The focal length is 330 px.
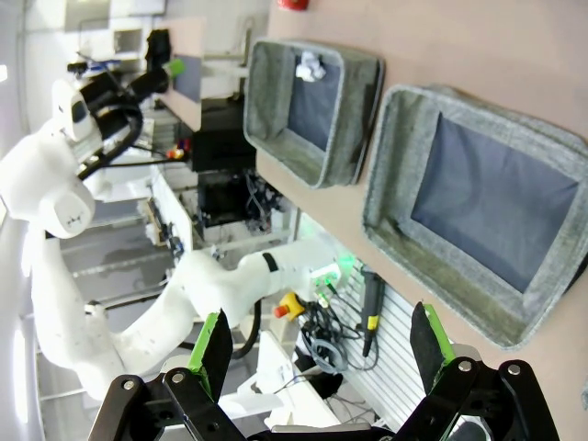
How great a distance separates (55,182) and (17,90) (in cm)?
499.2

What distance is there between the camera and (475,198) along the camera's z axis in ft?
1.264

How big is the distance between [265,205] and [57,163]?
2.344 metres

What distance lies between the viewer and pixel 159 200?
2.501 metres

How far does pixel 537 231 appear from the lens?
12.49 inches

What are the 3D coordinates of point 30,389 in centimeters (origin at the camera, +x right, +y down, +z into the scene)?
(-226.1, 139.9, 205.4)

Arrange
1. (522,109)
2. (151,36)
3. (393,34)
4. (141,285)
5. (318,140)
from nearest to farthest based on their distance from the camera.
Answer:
(522,109)
(393,34)
(318,140)
(151,36)
(141,285)

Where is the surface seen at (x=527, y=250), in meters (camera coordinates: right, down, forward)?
(0.280, 0.026, 0.331)

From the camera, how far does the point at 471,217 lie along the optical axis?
0.395 m

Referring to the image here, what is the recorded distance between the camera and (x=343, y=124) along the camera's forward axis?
1.560 ft

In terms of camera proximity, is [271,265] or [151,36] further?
[151,36]

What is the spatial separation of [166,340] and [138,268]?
11.457ft

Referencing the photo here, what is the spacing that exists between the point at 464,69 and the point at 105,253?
4.420m

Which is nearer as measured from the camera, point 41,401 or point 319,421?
point 319,421

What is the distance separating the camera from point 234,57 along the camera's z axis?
2.613 meters

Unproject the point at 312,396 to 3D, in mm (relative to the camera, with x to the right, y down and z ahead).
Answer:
(67, 522, 962)

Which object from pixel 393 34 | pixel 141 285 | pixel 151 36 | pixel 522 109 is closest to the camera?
pixel 522 109

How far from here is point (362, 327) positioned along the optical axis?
81.7 centimetres

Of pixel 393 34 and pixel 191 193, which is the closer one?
pixel 393 34

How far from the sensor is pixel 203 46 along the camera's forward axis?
1.471m

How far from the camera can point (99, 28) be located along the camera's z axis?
13.146 ft

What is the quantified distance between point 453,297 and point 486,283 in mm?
59

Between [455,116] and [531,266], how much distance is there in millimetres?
209
